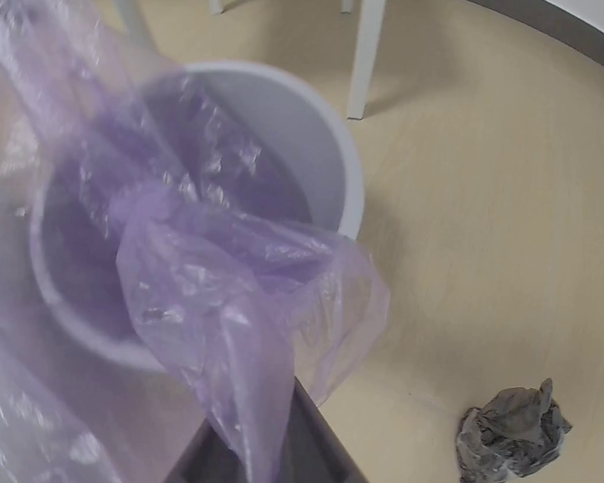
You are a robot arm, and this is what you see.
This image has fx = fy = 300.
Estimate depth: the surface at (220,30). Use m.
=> Its depth is about 0.600 m.
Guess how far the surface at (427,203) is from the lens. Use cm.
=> Somewhere near 43.7 cm.
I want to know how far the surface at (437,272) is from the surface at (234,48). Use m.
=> 0.586 m or so.
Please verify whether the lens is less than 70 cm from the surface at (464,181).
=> Yes
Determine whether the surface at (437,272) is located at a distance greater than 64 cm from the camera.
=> No
